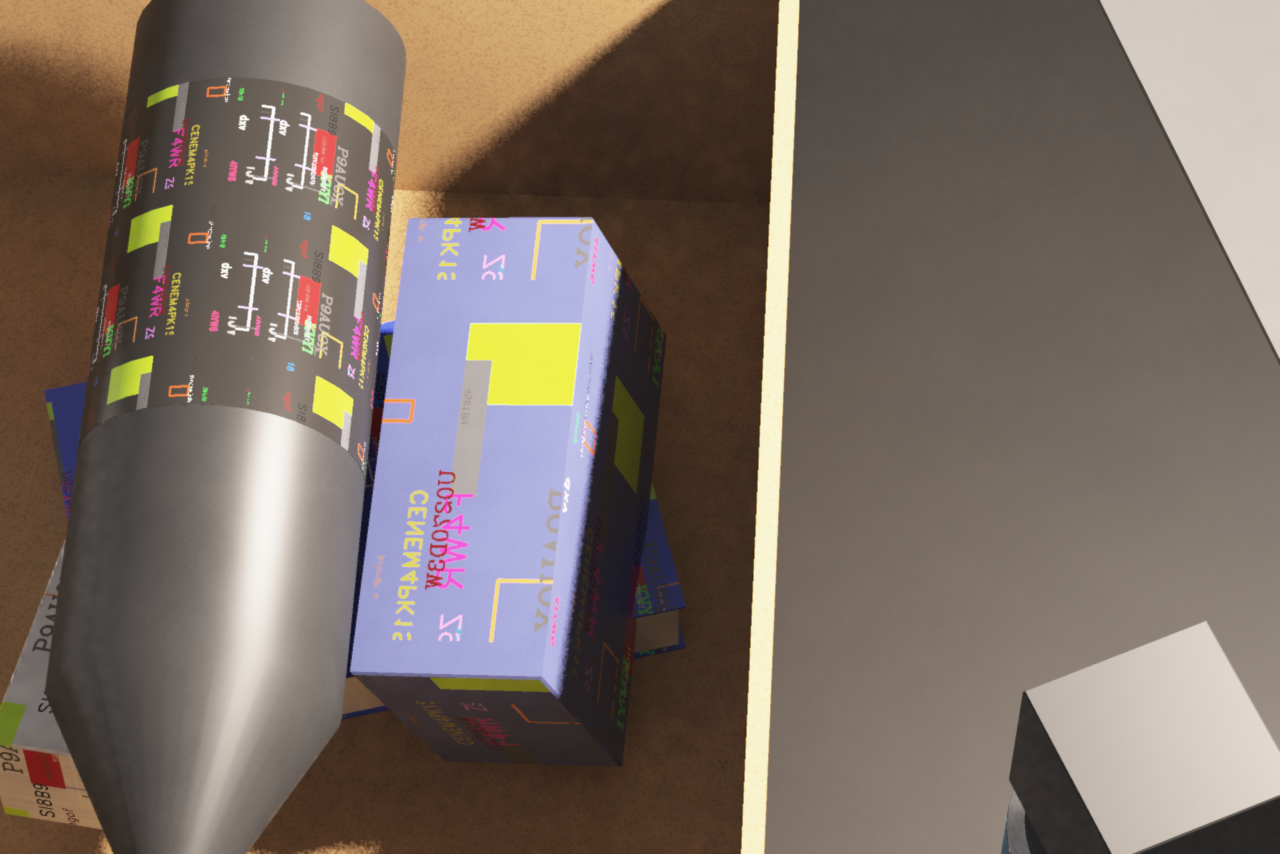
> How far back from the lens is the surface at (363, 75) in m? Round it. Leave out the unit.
1.2
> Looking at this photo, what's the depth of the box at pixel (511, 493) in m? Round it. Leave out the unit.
1.2
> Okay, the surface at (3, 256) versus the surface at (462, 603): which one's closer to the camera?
surface at (462, 603)
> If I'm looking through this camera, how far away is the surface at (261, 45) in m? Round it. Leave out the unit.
1.2
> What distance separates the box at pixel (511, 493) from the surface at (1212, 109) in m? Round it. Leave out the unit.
1.3
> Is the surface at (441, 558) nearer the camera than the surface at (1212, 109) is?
Yes.
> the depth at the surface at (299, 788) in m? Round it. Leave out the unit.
1.3
